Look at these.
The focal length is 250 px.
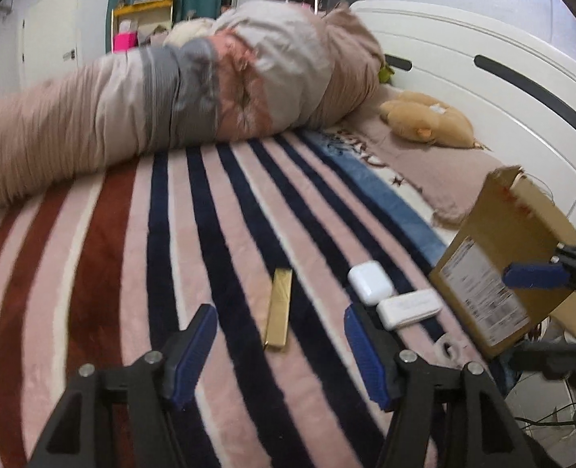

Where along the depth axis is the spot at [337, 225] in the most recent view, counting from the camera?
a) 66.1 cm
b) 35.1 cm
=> b
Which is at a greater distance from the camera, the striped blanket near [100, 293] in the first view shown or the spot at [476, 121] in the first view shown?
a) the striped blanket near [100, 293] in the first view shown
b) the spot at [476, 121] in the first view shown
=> b
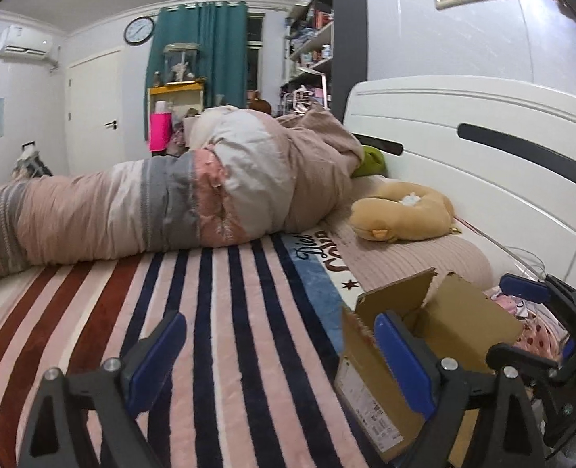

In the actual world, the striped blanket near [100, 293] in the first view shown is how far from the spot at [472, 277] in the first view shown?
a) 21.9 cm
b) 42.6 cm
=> b
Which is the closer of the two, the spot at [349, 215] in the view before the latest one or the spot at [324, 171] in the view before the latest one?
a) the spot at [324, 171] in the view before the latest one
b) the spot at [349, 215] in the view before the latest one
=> b
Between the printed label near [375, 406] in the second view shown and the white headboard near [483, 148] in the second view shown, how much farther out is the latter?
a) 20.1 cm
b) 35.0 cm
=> b
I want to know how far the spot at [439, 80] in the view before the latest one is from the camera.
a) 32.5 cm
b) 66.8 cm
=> b
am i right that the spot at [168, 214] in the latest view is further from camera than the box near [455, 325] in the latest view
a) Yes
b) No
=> a
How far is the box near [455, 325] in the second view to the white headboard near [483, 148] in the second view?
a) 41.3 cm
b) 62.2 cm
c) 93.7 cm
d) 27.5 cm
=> b
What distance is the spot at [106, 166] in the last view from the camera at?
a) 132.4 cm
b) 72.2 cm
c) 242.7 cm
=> c
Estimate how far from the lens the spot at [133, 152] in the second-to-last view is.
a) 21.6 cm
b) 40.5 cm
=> b
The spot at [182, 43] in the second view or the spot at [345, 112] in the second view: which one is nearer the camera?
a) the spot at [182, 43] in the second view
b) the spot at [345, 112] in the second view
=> b
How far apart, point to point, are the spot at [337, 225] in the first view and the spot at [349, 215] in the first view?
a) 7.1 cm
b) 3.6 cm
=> b
